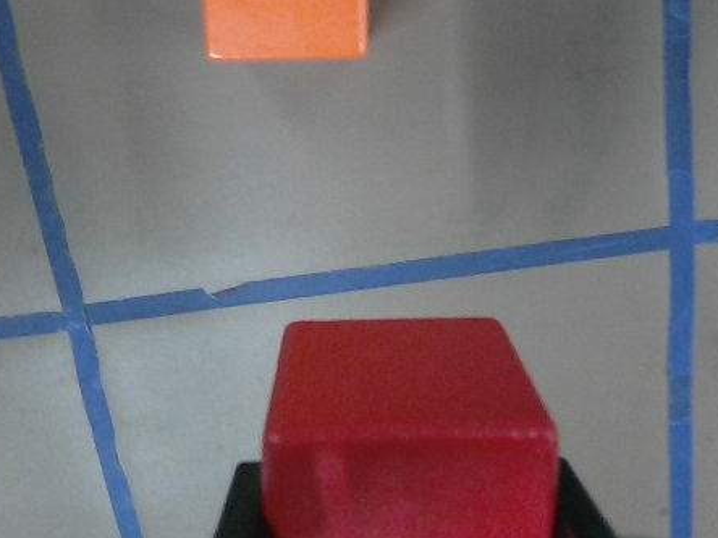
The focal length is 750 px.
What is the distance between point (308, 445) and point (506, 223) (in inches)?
7.11

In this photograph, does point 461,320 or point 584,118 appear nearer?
point 461,320

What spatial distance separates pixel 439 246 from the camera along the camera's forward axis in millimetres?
297

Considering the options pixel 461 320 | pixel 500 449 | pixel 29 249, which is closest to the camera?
pixel 500 449

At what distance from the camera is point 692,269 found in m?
0.30

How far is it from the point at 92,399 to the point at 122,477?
0.04 meters

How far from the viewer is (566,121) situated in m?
0.28

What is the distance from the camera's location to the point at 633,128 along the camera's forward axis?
281 mm

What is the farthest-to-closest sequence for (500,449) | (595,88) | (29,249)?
(29,249) > (595,88) > (500,449)

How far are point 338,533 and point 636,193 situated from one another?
20.3 centimetres

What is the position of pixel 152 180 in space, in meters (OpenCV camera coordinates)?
(-0.079, -0.034, 0.286)

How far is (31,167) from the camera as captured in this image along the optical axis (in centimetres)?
28.4

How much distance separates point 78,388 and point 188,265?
0.245 ft

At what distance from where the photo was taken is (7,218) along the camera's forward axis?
292mm

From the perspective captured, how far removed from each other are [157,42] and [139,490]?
0.636 ft

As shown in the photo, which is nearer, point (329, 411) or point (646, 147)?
point (329, 411)

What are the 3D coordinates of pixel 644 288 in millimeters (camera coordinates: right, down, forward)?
(114, 8, 303)

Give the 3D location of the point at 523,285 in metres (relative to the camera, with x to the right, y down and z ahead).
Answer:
(0.066, 0.006, 0.303)

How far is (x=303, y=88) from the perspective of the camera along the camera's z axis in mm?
275

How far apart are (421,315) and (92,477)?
0.531 ft

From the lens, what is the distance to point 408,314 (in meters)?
0.31

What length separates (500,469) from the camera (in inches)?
5.24
